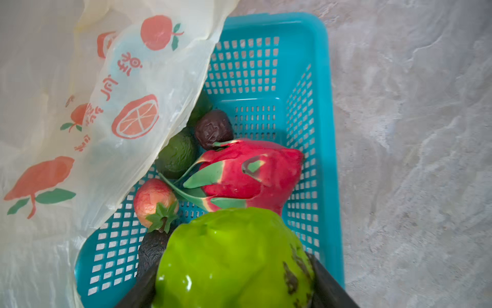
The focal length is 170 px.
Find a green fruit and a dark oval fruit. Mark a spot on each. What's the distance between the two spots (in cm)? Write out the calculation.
Green fruit: pixel (176, 157), depth ≈ 24.0 cm
Dark oval fruit: pixel (214, 127), depth ≈ 23.2 cm
Difference across the image ≈ 6.5 cm
Depth difference = 24.0 - 23.2 = 0.8 cm
Distance = √(difference across the image² + depth difference²) = √(6.5² + 0.8²) = 6.5 cm
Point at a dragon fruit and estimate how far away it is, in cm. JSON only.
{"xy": [248, 174], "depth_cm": 16.9}
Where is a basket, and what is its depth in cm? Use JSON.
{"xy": [269, 84], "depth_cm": 26.2}
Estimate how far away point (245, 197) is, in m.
0.178
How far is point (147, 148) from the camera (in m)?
0.160
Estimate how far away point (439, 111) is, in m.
0.247
